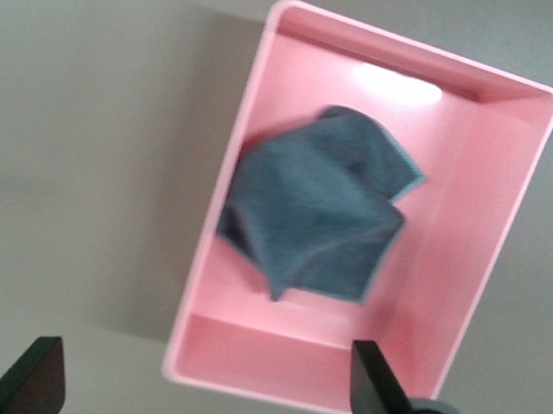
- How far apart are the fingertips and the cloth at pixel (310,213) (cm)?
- Around 30.3 cm to the cloth at pixel (310,213).
